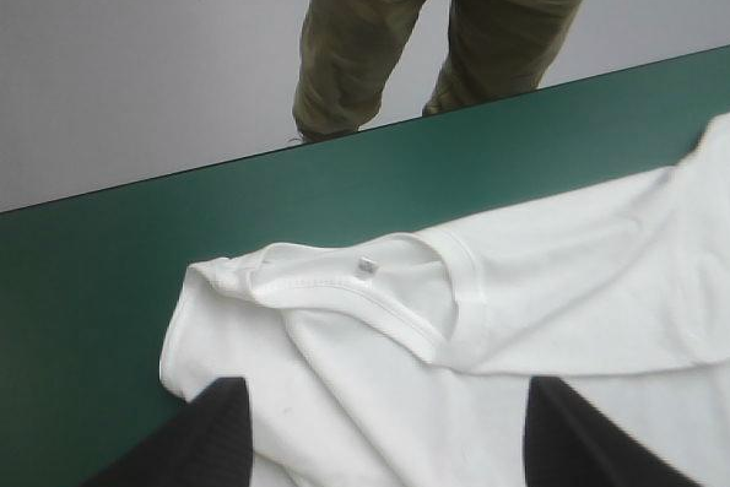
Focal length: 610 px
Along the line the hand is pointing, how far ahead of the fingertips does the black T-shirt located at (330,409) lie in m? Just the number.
not in frame
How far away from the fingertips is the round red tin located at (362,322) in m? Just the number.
round red tin not found
